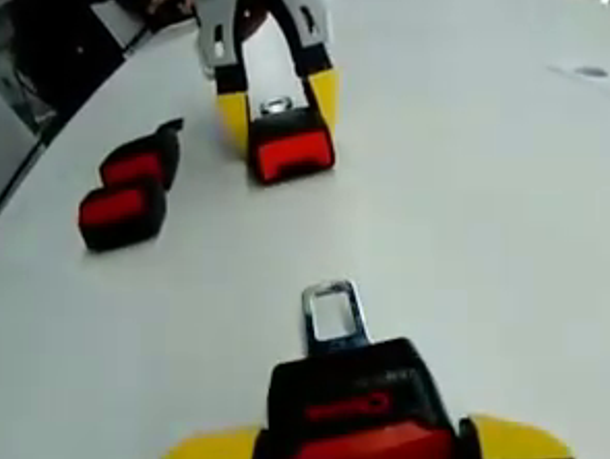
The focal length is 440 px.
Seen from the camera, pixel [236, 193] lies at a depth of 273 millimetres.
The estimated depth of pixel [278, 13] from the camera is 296 millimetres.
Seen from the camera, of pixel [17, 395] and pixel [608, 139] the further one is pixel [608, 139].
Pixel [478, 145] lies at roughly 270 millimetres from the camera.
The distance between the lens and pixel [592, 131] is 265 millimetres.
